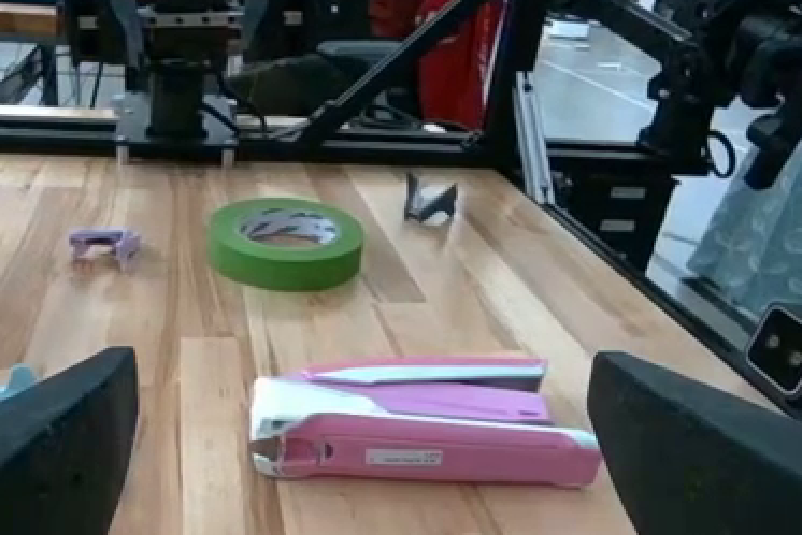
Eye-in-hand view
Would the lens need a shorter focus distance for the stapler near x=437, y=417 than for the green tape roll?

yes

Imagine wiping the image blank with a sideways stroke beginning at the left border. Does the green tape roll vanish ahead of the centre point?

yes

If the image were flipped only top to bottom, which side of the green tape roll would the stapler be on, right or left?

right

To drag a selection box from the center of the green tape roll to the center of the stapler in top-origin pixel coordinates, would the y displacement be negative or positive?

positive

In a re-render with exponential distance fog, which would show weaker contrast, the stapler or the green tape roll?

the green tape roll

